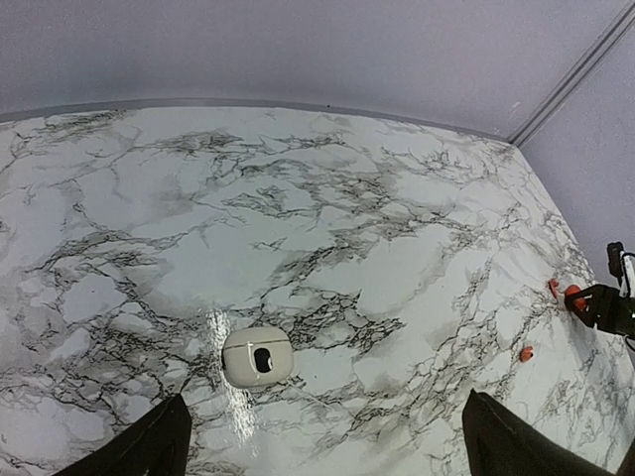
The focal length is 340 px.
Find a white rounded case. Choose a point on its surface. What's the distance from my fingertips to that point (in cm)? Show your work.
Where the fingertips would meet: at (327, 418), depth ≈ 9.3 cm
White rounded case: at (256, 355), depth ≈ 23.6 cm
Forward = object depth - fingertip depth = 23.6 - 9.3 = 14.3 cm
Right of the fingertips ≈ -5.1 cm
Down from the fingertips ≈ 2.9 cm
Total distance = sqrt(forward^2 + right^2 + down^2) = sqrt(14.3^2 + (-5.1)^2 + 2.9^2) = 15.5 cm
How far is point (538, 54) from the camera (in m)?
0.497
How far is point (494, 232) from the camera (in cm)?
46.9
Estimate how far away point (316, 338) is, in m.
0.285
